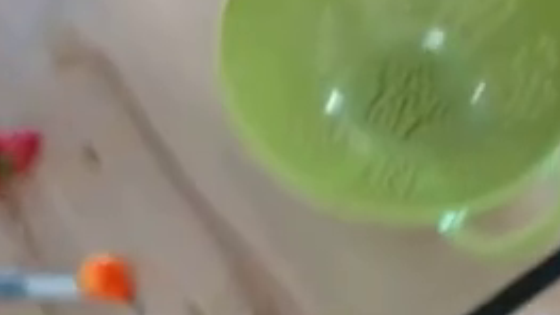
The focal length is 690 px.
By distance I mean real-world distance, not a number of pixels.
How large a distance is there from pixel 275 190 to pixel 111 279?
12.4cm

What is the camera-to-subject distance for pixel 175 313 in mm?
477

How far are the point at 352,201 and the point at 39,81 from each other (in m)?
0.36

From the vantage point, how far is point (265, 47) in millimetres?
301

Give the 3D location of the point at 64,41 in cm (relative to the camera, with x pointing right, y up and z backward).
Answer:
(-15.7, 8.4, -56.0)

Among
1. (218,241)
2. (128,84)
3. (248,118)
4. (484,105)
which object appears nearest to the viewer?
(248,118)

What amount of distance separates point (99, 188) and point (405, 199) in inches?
11.67

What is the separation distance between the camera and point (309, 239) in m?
0.48

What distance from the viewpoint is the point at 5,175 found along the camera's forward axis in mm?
526

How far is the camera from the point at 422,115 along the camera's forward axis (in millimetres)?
335

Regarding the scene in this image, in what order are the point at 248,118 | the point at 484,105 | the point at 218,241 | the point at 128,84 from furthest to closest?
the point at 128,84 > the point at 218,241 > the point at 484,105 > the point at 248,118

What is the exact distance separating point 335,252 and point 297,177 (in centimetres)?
21.3

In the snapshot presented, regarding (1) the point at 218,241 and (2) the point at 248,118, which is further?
(1) the point at 218,241

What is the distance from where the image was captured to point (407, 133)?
33.5 cm

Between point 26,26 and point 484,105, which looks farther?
point 26,26

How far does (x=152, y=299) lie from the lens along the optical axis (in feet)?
1.58

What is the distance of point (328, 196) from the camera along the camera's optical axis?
0.861 feet

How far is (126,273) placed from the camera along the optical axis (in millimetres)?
489

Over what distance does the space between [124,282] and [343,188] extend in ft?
0.81

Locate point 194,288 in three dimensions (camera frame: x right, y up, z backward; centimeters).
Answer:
(-5.7, -9.0, -48.0)

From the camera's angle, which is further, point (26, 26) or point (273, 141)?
point (26, 26)

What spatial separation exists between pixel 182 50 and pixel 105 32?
0.06 meters

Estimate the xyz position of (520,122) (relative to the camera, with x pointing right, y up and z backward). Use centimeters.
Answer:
(10.7, 1.6, -30.2)
